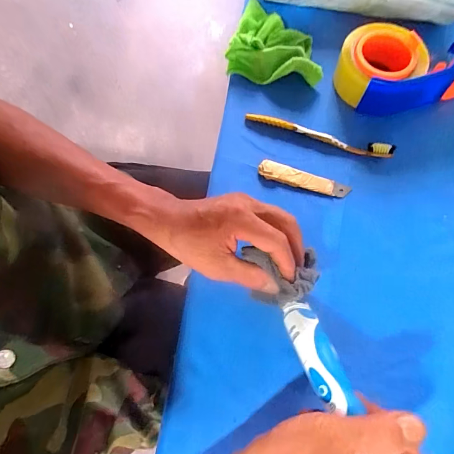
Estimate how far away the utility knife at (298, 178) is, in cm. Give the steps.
Edges: (258, 166), (349, 193)
Real size across the view ≈ 11.5 cm
Size in pixels = √((349 - 258)² + (193 - 166)²) = 95 px
Focal length ≈ 360 px
Depth = focal length × real size / size in pixels = 360 × 11.5 / 95 = 43.6 cm
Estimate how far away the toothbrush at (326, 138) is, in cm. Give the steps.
Edges: (246, 120), (393, 154)
Real size across the view ≈ 19.0 cm
Size in pixels = √((393 - 246)² + (154 - 120)²) = 151 px
Depth = focal length × real size / size in pixels = 360 × 19.0 / 151 = 45.3 cm
